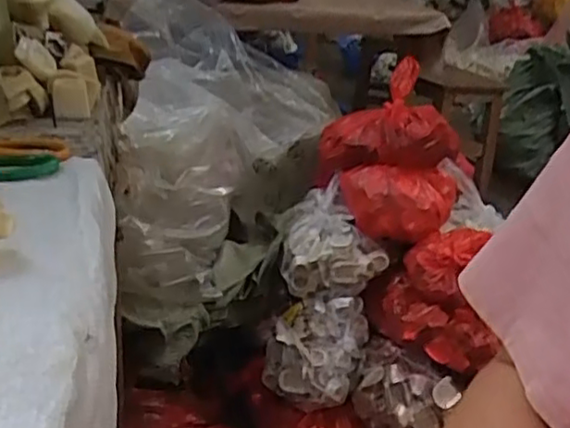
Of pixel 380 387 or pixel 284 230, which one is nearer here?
pixel 380 387

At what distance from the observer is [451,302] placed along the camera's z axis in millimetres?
1206

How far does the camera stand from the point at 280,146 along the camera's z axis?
1.48 metres

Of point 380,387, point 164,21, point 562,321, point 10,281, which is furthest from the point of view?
point 164,21

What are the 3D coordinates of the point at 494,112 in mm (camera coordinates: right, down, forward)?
(765, -370, 2459)

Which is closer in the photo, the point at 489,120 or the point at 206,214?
the point at 206,214

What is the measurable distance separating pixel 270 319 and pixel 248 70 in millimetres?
612

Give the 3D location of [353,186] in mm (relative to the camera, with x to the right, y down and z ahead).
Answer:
(133, -53, 1298)

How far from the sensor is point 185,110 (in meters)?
1.24

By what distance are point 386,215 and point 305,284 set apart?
0.669ft

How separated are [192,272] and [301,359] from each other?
0.26 m

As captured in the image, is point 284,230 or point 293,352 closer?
point 293,352

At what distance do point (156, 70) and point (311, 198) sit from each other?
418 millimetres

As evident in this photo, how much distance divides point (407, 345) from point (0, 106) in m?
0.82

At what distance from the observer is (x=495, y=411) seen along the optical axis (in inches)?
11.78

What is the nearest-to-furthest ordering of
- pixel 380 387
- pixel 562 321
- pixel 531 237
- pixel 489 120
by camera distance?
1. pixel 562 321
2. pixel 531 237
3. pixel 380 387
4. pixel 489 120

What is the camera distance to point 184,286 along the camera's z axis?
1.18 metres

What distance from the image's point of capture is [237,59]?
1.64 metres

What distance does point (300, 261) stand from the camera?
1.27 m

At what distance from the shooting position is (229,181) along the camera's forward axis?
4.305 ft

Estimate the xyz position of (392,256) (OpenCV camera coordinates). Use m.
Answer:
(0.215, 0.084, 1.345)

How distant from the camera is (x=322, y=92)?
64.45 inches

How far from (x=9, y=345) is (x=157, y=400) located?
0.93 m
